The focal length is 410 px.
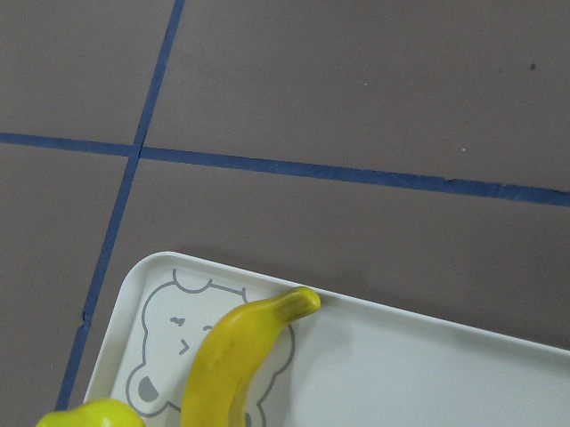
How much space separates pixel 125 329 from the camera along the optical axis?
29.5cm

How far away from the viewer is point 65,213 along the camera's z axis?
0.340 meters

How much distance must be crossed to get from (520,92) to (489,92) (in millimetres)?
19

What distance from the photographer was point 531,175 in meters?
0.253

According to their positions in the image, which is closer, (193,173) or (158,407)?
(158,407)

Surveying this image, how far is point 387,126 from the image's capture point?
28.5cm

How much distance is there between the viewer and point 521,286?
0.240m

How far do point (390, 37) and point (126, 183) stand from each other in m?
0.230

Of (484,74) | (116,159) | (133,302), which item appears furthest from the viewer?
(116,159)

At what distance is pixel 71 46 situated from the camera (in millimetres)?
386

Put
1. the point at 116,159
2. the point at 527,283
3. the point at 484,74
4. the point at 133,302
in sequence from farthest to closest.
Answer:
the point at 116,159 → the point at 133,302 → the point at 484,74 → the point at 527,283

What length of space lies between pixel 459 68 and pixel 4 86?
1.334 feet

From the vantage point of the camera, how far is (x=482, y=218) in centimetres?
25.5

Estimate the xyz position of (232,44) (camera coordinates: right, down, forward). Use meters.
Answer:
(-0.043, -0.139, 0.336)

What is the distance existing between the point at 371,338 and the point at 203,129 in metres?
0.198

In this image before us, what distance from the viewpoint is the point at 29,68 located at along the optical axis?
1.292 ft

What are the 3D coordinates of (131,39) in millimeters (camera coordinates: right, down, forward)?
(-137, -157, 368)

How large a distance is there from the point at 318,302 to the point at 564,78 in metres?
0.210

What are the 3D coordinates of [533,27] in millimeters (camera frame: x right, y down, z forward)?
(166, -126, 274)

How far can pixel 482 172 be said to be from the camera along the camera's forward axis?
261mm

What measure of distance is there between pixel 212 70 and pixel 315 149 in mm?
114

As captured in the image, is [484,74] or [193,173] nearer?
[484,74]

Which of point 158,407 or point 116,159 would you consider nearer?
point 158,407
